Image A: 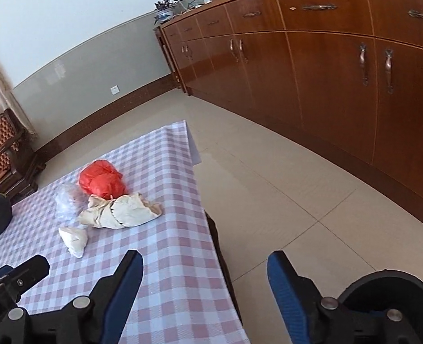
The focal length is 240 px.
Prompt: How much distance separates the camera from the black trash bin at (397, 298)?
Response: The range from the camera to the black trash bin at (397, 298) is 13.1 inches.

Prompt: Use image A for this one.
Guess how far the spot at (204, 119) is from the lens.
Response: In camera coordinates, the spot at (204, 119) has a depth of 67.7 inches.

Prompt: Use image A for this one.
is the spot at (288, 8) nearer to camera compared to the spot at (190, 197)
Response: no

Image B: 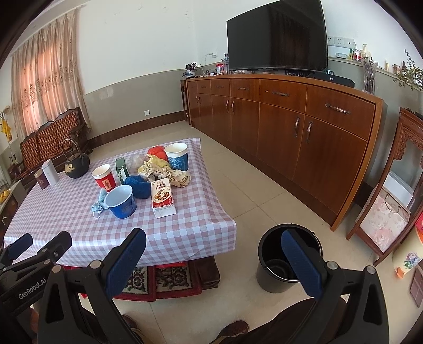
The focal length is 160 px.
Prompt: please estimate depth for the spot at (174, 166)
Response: Along the camera's viewing axis, the spot at (174, 166) is 18.7 inches out.

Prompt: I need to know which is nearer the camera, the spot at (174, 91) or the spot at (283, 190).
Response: Looking at the spot at (174, 91) and the spot at (283, 190), the camera sits closer to the spot at (283, 190).

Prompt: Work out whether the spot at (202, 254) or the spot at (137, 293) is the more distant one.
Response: Comparing how far the spot at (202, 254) and the spot at (137, 293) are from the camera, the farther is the spot at (137, 293).

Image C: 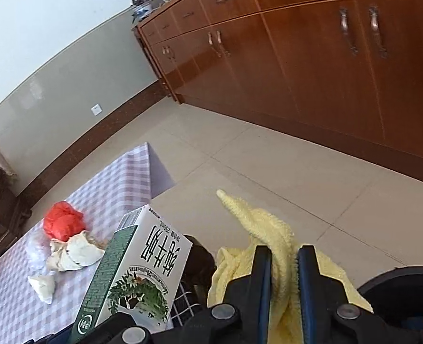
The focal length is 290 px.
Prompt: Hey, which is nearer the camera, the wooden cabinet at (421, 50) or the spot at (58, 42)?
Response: Checking the wooden cabinet at (421, 50) against the spot at (58, 42), the one with less depth is the wooden cabinet at (421, 50).

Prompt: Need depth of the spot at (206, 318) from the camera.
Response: The camera sees the spot at (206, 318) at a depth of 3.0 inches.

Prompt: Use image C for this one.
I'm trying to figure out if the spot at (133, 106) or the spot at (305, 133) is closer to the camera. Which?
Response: Checking the spot at (133, 106) against the spot at (305, 133), the one with less depth is the spot at (305, 133).

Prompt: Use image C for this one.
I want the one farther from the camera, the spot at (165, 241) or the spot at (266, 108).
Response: Comparing how far the spot at (165, 241) and the spot at (266, 108) are from the camera, the farther is the spot at (266, 108).

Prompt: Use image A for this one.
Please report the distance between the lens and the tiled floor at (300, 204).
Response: The estimated depth of the tiled floor at (300, 204) from the camera is 33.2 inches.

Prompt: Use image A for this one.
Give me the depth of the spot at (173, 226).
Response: Along the camera's viewing axis, the spot at (173, 226) is 11.7 inches out.

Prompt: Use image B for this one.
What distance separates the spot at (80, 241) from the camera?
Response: The spot at (80, 241) has a depth from the camera of 11.7 inches.

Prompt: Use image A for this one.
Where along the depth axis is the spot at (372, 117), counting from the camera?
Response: The estimated depth of the spot at (372, 117) from the camera is 25.0 inches.

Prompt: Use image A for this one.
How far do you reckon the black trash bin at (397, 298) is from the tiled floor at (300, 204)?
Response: A string stretched from the black trash bin at (397, 298) to the tiled floor at (300, 204) would measure 20.9 inches.

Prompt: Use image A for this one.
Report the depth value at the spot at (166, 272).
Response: The z-distance from the camera to the spot at (166, 272) is 9.6 inches.

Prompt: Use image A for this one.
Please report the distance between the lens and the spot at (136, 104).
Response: Relative to the camera, the spot at (136, 104) sits at a depth of 103.0 inches.

